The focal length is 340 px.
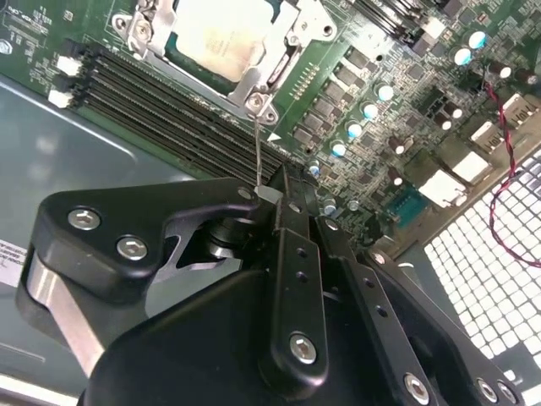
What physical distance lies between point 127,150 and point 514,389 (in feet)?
0.692

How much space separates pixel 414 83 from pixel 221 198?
0.473 ft

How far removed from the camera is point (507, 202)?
0.168 metres

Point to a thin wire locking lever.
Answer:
(258,152)

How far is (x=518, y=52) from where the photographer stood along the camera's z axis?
17.6cm

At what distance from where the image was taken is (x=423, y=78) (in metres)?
0.186

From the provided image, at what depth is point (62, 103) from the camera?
183 millimetres

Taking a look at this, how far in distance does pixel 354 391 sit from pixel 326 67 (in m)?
0.163

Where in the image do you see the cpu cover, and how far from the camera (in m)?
(247, 82), 0.184 m

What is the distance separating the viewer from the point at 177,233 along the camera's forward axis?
0.090 m

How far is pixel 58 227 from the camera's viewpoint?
0.065 m

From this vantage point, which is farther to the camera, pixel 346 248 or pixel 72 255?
pixel 346 248

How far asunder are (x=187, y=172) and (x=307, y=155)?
0.261 ft

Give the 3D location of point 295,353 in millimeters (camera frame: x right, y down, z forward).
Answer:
(5, 27, 61)

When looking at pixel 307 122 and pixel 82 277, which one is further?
pixel 307 122

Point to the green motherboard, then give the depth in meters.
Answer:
(34, 35), 0.181 meters

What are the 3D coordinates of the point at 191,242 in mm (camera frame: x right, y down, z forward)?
(-25, 13, 108)

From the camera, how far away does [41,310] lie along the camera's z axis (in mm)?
74

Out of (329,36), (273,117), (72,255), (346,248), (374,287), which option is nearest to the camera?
(72,255)

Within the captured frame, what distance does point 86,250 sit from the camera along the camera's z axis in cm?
6.4
